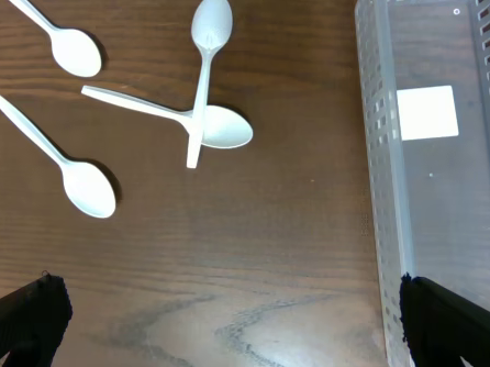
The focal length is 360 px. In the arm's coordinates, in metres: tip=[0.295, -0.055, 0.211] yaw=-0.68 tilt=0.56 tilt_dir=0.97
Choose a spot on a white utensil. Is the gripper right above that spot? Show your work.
White utensil: pixel (87, 185)
Spot straight below the gripper: (240, 234)
Offset right in the picture: about -0.138 m
Offset up in the picture: about 0.042 m
Picture right, in the arm's axes = (cos(yaw), sin(yaw)) = (cos(-0.68), sin(-0.68)) = (0.778, -0.629)
Picture up, in the arm's axes = (-sin(yaw), cos(yaw)) = (0.629, 0.778)
Move = offset right * picture right + offset up * picture up = -0.138 * (0.778, -0.629) + 0.042 * (0.629, 0.778) = (-0.081, 0.119) m
Goal = tip + move = (0.295, -0.055) + (-0.081, 0.119) = (0.214, 0.064) m
Distance to move = sqrt((-0.081)^2 + 0.119^2) = 0.144 m
Lined up (within 0.02 m)? 0.144 >= 0.02, so no
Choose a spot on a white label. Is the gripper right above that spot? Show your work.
White label: pixel (426, 103)
Spot straight below the gripper: (240, 234)
Offset right in the picture: about 0.163 m
Offset up in the picture: about 0.116 m
Picture right, in the arm's axes = (cos(yaw), sin(yaw)) = (cos(-0.68), sin(-0.68)) = (0.778, -0.629)
Picture up, in the arm's axes = (-sin(yaw), cos(yaw)) = (0.629, 0.778)
Move = offset right * picture right + offset up * picture up = 0.163 * (0.778, -0.629) + 0.116 * (0.629, 0.778) = (0.200, -0.012) m
Goal = tip + move = (0.295, -0.055) + (0.200, -0.012) = (0.495, -0.067) m
Distance to move = sqrt(0.200^2 + (-0.012)^2) = 0.200 m
Lined up (within 0.02 m)? 0.200 >= 0.02, so no
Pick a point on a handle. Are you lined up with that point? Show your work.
Handle: pixel (21, 121)
Spot straight below the gripper: (240, 234)
Offset right in the picture: about -0.210 m
Offset up in the picture: about 0.102 m
Picture right, in the arm's axes = (cos(yaw), sin(yaw)) = (cos(-0.68), sin(-0.68)) = (0.778, -0.629)
Picture up, in the arm's axes = (-sin(yaw), cos(yaw)) = (0.629, 0.778)
Move = offset right * picture right + offset up * picture up = -0.210 * (0.778, -0.629) + 0.102 * (0.629, 0.778) = (-0.099, 0.211) m
Goal = tip + move = (0.295, -0.055) + (-0.099, 0.211) = (0.196, 0.156) m
Distance to move = sqrt((-0.099)^2 + 0.211^2) = 0.233 m
Lined up (within 0.02 m)? 0.233 >= 0.02, so no
